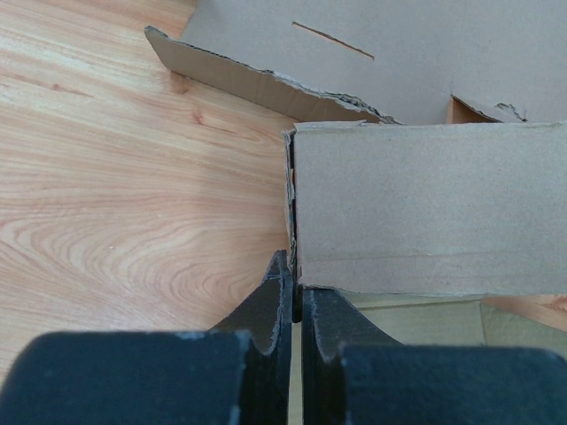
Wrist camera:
### Give me the range from the camera to the spot at [285, 310].
[A] 0.093 m
[B] 0.047 m
[C] 0.066 m
[A]

### Determine the distance from the spot at [285, 310] to the spot at [61, 318].
[A] 0.216 m
[B] 0.144 m
[B]

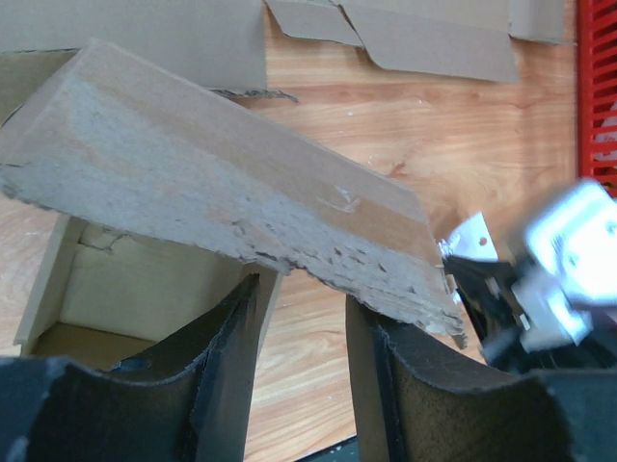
### Give me the range from the camera to the spot at [517, 343].
[A] 0.547 m
[B] 0.208 m
[C] 0.885 m
[D] 0.337 m
[B]

### Determine the distance from the spot at [193, 313] to the spot at [137, 211].
[A] 0.331 m
[B] 0.530 m
[C] 0.207 m
[C]

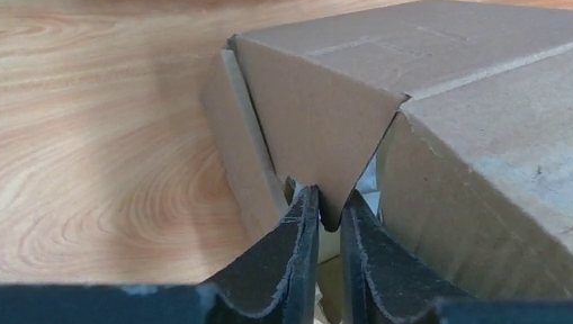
### Give me the range from the camera to the spot at [259, 71].
[A] 0.841 m
[B] 0.499 m
[C] 0.176 m
[D] 0.296 m
[C]

### Determine the distance from the spot at [14, 161] to the spot at [112, 56].
[A] 0.060 m
[B] 0.240 m
[C] 0.120 m
[A]

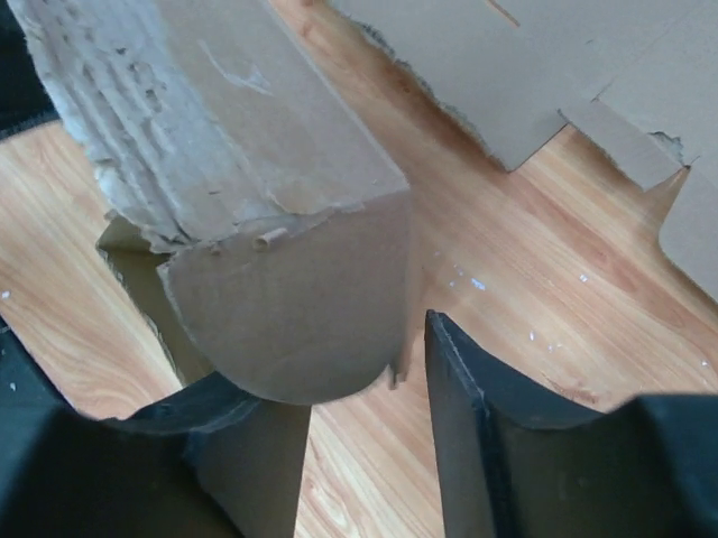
### Give me the range from the camera to the spot at [238, 386].
[A] 0.041 m
[B] 0.020 m
[C] 0.084 m
[D] 0.010 m
[C]

### Determine the distance from the spot at [296, 90] to the spot at [594, 83].
[A] 0.224 m
[B] 0.139 m
[A]

